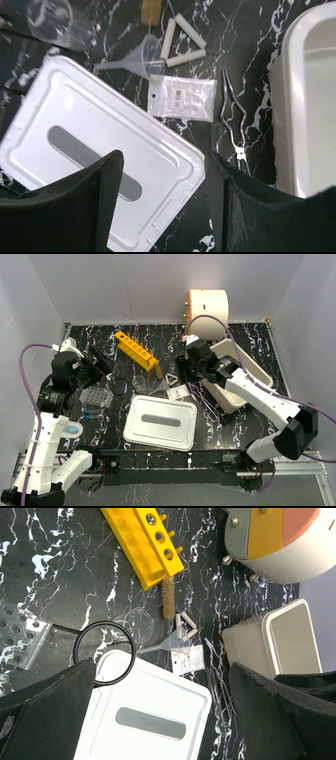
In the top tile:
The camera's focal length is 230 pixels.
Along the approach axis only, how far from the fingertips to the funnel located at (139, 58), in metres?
0.190 metres

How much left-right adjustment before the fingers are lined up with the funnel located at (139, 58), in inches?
left: 1.4 inches

